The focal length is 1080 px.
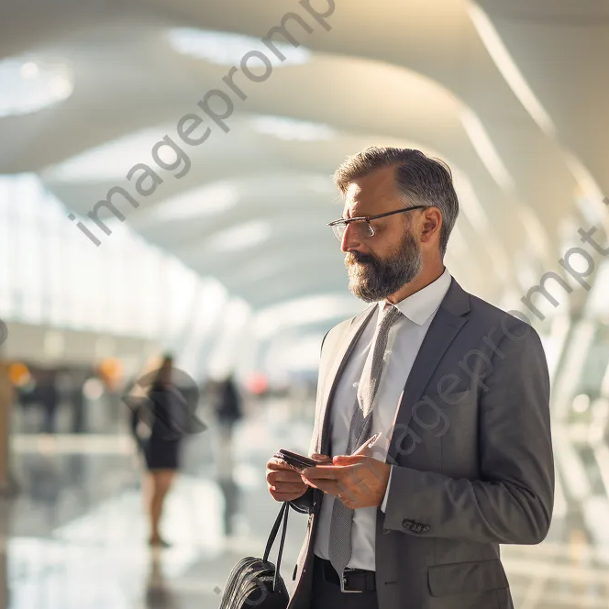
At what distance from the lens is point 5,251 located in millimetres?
43637

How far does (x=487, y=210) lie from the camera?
148 ft

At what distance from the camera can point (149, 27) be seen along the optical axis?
86.6ft

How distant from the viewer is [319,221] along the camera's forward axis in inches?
2802

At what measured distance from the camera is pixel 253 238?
78188 millimetres

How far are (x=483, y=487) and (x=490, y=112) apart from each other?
27555 millimetres

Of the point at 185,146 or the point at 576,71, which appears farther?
the point at 185,146

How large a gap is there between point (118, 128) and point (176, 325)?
128 ft

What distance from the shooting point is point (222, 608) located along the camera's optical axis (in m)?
2.83

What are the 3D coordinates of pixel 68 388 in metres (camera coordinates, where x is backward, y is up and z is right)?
(-34.68, -2.72, -7.65)

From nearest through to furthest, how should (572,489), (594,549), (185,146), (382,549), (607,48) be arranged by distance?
(382,549), (594,549), (572,489), (607,48), (185,146)

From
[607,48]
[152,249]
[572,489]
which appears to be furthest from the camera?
[152,249]

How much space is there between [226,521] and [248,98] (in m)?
24.3

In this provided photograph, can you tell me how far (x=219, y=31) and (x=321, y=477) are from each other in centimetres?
2359

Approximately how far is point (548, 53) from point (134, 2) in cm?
943

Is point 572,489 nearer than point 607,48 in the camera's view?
Yes

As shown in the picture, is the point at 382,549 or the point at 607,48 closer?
the point at 382,549

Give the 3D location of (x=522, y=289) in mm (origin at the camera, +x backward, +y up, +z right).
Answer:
(-47629, 651, 9514)

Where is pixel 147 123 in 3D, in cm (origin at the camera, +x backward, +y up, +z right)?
(-3694, 618, -538)

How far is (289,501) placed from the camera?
267 centimetres

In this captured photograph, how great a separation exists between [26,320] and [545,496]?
4505 cm

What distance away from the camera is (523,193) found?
3320 cm

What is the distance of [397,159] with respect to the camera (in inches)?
106
